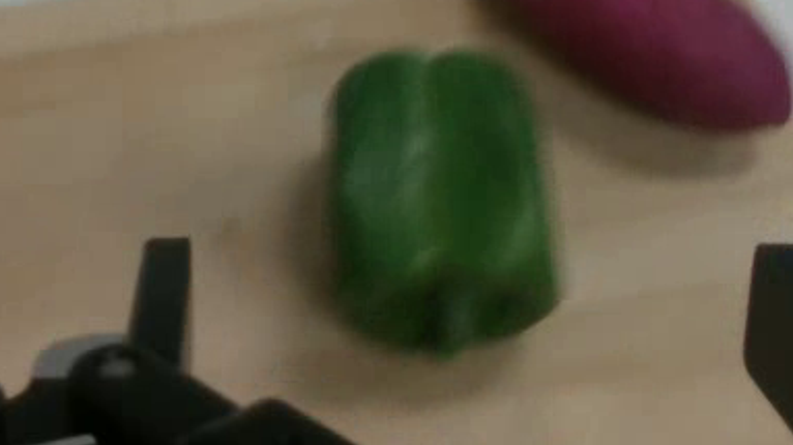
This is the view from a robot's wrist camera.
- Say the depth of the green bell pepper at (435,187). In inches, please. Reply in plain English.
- The green bell pepper at (435,187) lies at roughly 13.5 in from the camera.
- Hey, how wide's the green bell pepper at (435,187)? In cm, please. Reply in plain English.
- The estimated width of the green bell pepper at (435,187) is 5.9 cm.
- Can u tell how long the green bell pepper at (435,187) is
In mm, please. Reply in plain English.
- Based on the photo, the length of the green bell pepper at (435,187) is estimated at 85 mm.
